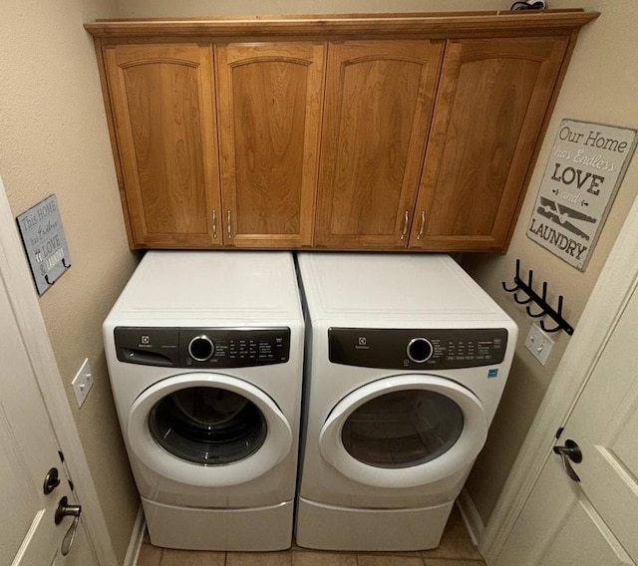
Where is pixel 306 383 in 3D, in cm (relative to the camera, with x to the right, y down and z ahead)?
(-4, 34, 130)

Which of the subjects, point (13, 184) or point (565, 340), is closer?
point (13, 184)

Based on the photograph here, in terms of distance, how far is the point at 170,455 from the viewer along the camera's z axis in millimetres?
1344

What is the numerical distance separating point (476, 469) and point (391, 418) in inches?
26.9

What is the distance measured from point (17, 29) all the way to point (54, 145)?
0.84 ft

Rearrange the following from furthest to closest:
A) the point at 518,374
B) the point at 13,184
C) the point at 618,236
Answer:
the point at 518,374 → the point at 618,236 → the point at 13,184

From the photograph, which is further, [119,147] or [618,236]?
[119,147]

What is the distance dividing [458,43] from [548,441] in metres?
1.35

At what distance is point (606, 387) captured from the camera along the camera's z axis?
1.06 metres

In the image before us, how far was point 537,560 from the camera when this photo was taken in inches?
50.9

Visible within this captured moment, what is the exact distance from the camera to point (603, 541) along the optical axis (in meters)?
1.03

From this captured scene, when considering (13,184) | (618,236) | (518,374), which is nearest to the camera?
(13,184)

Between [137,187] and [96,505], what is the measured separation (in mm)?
1092

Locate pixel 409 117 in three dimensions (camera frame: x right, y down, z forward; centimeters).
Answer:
(32, -59, 138)

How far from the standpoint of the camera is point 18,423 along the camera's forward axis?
84 centimetres

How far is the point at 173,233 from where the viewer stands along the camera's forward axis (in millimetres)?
1553

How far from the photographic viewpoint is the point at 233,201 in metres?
1.51

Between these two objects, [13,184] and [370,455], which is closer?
[13,184]

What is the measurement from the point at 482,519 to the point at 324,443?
972 mm

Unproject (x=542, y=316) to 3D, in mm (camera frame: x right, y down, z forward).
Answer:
(791, 118, 1366)

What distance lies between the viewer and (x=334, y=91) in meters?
1.33

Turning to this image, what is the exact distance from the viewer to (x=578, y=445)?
1138mm

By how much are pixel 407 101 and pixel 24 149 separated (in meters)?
1.14
